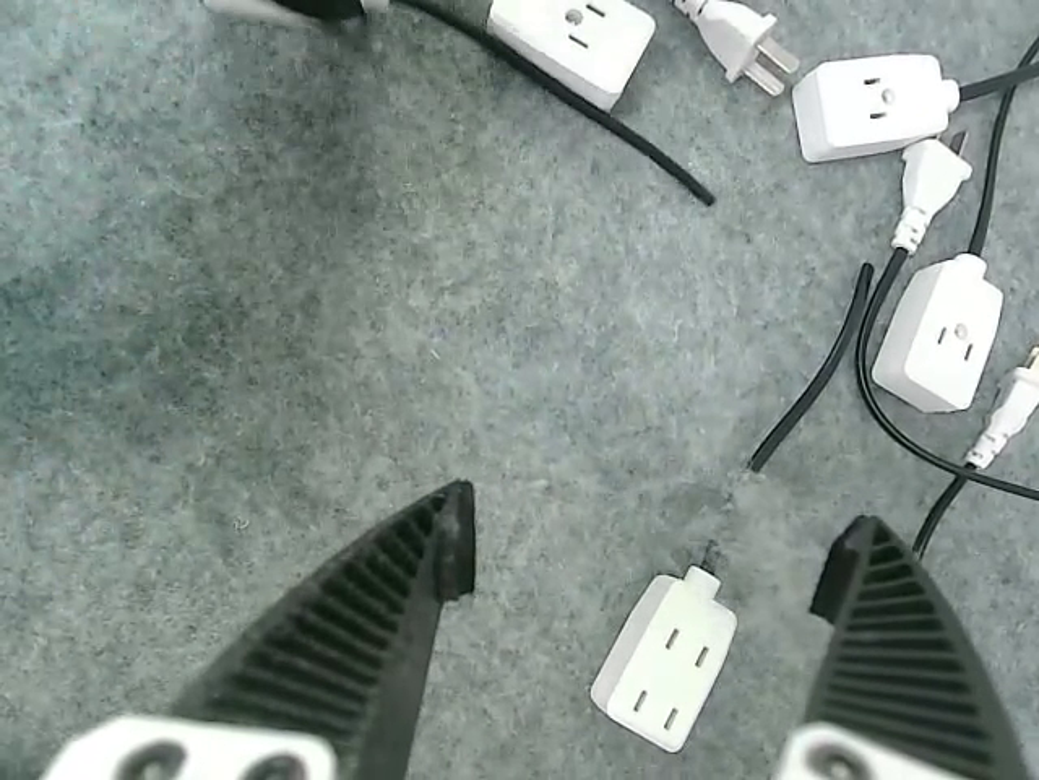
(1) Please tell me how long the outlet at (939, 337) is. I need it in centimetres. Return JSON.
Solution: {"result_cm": 5.8}
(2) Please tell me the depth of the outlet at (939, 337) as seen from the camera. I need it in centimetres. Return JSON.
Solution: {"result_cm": 25.9}
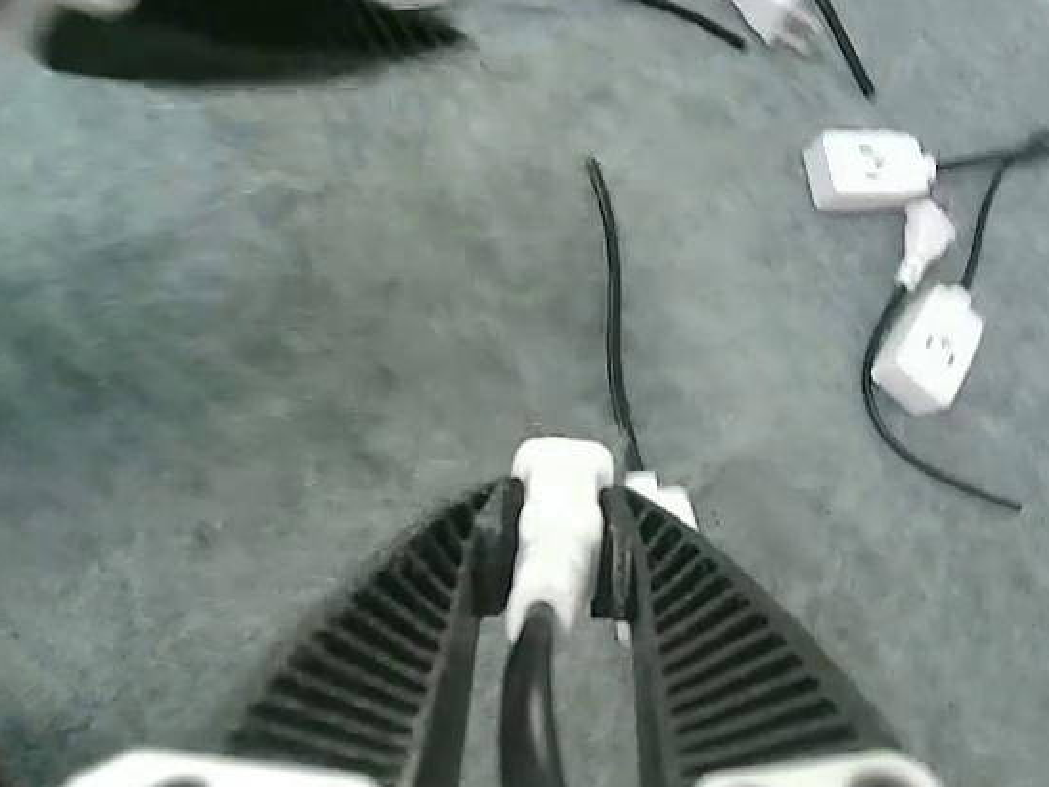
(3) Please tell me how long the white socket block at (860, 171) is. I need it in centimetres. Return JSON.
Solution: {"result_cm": 5.8}
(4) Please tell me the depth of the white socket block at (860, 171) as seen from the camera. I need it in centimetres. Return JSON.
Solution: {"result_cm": 36.8}
